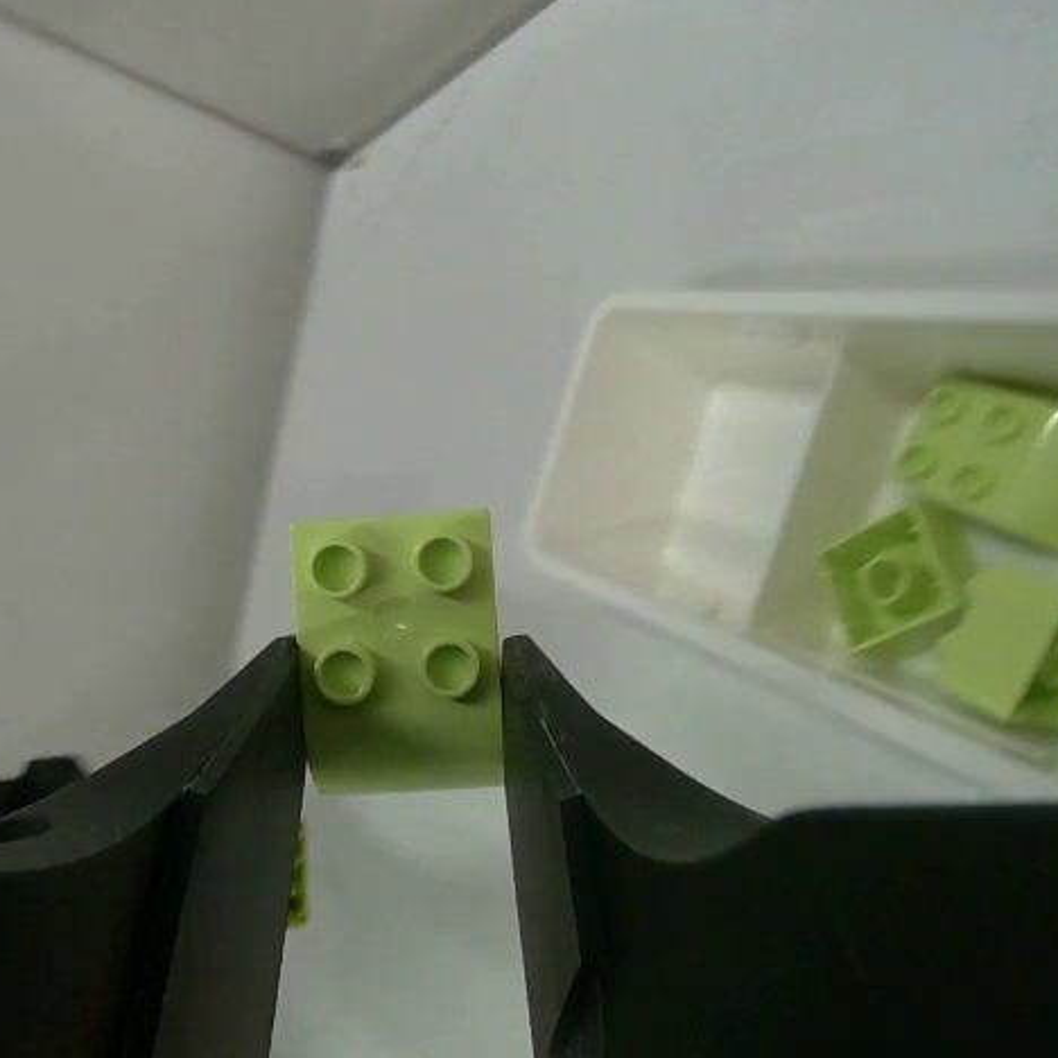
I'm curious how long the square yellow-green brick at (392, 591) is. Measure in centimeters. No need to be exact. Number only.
4

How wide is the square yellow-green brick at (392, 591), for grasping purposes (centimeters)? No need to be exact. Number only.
3

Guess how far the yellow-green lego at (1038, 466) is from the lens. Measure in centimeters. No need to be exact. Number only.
21

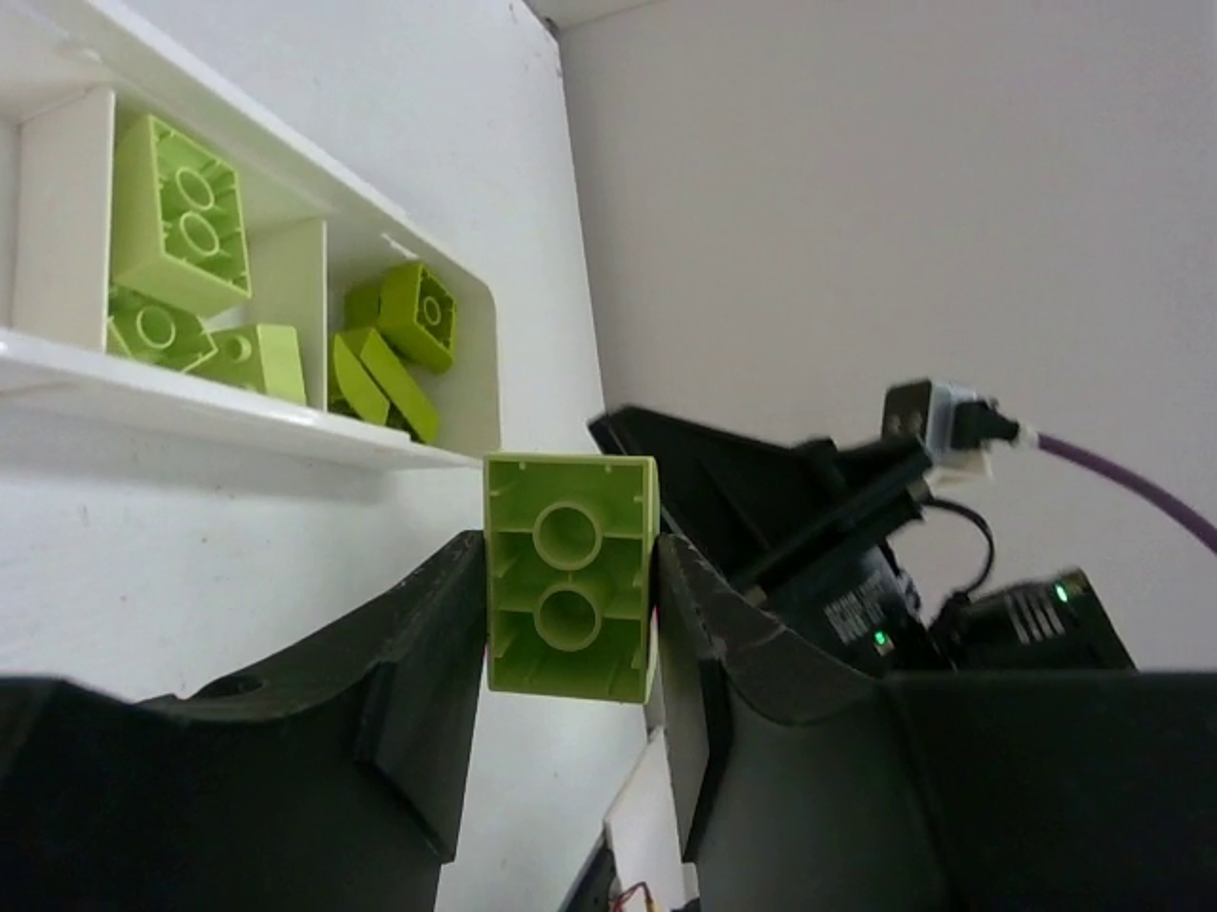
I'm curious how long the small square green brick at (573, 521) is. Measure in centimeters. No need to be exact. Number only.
4

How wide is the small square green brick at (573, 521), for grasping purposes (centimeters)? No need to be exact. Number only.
3

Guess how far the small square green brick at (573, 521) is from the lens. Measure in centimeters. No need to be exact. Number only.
14

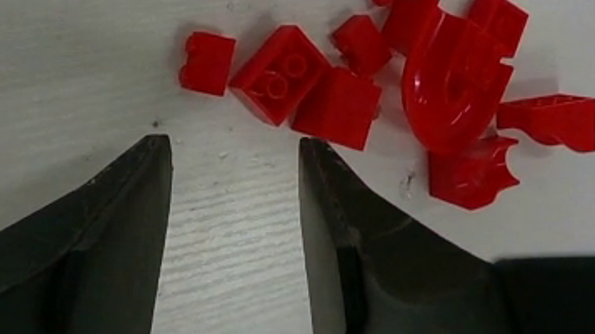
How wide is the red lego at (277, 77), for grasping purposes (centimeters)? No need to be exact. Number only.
2

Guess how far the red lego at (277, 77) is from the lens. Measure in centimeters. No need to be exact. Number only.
18

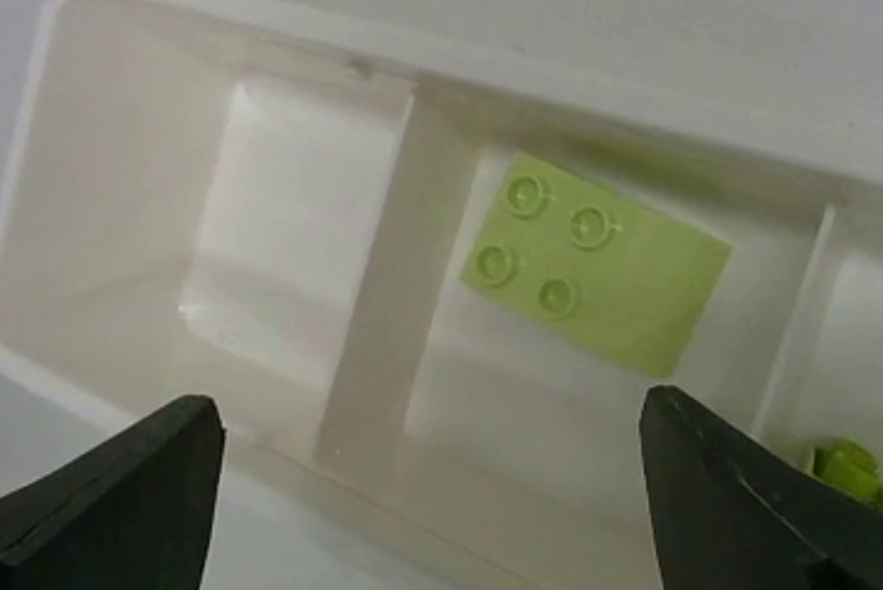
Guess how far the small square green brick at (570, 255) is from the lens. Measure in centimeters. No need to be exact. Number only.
20

